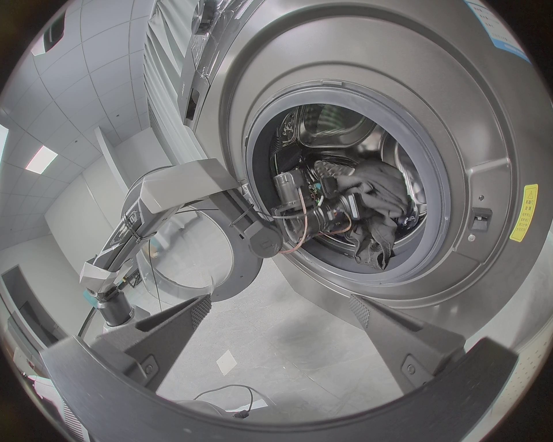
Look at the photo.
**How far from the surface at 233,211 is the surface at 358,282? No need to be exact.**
Best guess: 26 centimetres.

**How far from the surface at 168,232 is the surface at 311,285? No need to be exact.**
Best guess: 44 centimetres.

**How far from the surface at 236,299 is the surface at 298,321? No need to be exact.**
Best guess: 41 centimetres.

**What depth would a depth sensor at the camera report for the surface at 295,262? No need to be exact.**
The surface at 295,262 sits about 40 centimetres away.

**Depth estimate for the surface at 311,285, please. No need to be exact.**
Approximately 43 centimetres.

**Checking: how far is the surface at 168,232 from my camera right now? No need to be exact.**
The depth is 35 centimetres.

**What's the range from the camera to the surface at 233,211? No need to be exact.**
That's 22 centimetres.

